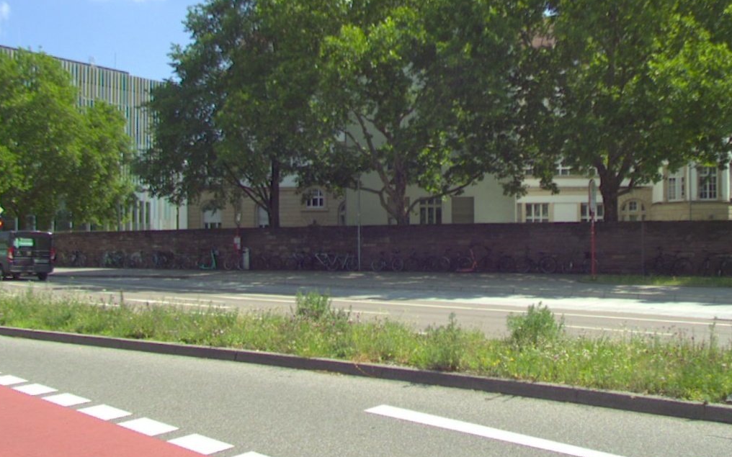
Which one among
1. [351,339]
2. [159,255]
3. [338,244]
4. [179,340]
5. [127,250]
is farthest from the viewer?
[127,250]

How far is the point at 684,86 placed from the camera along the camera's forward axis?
2188 centimetres

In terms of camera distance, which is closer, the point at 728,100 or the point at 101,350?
the point at 101,350

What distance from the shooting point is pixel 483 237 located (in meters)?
32.4

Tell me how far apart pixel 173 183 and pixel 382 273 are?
43.7 ft

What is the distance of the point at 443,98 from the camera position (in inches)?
1064

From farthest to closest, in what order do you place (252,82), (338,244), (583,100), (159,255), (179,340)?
(159,255), (338,244), (252,82), (583,100), (179,340)

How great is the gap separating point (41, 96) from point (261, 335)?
156ft

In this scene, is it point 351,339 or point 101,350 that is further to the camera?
point 101,350

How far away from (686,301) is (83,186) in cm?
4665

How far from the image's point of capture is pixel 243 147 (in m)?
31.2

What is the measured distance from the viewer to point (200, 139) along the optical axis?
3610cm

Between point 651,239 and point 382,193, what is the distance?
43.6 feet

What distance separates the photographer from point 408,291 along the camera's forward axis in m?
25.2

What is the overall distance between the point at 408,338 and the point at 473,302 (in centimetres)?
1277

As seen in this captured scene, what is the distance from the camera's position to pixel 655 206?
56.8 m

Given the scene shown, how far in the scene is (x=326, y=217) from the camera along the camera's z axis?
58999 millimetres

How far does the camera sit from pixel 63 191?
57.6 metres

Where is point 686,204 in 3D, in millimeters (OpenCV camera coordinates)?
(24610, -1841, 54567)

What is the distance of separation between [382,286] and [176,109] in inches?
606

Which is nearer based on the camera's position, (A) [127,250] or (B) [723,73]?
(B) [723,73]

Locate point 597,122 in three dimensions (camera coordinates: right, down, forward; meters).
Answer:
(7.96, -3.52, 24.49)

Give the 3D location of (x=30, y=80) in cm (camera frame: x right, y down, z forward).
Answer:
(-2548, -1091, 5524)
